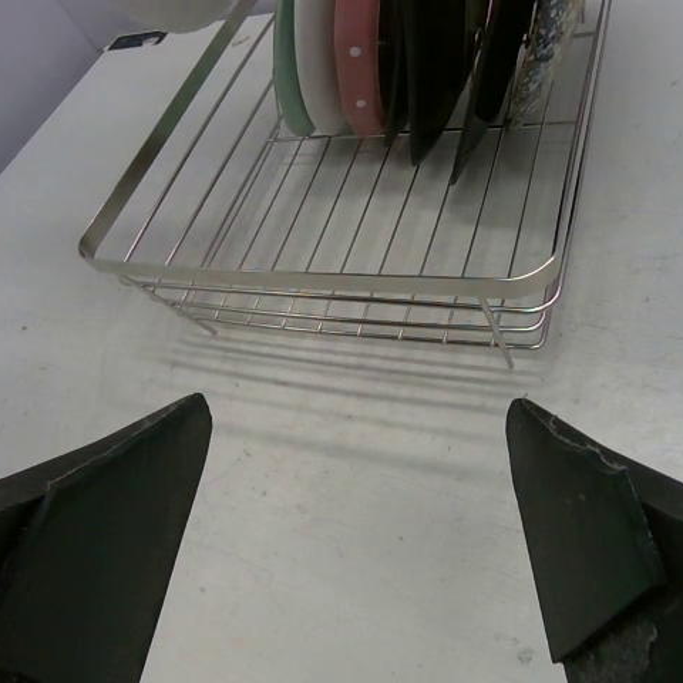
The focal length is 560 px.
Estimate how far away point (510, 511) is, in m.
0.301
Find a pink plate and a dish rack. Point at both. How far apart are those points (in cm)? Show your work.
Pink plate: pixel (356, 64), depth: about 37.1 cm
Dish rack: pixel (352, 278), depth: about 27.6 cm
Difference across the image: about 15.6 cm
Depth difference = 37.1 - 27.6 = 9.5 cm
Total distance = sqrt(difference across the image^2 + depth difference^2) = sqrt(15.6^2 + 9.5^2) = 18.3 cm
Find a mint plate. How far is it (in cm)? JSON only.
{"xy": [288, 71], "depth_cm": 38.6}
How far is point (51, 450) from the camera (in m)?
0.434
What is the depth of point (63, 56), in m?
0.813
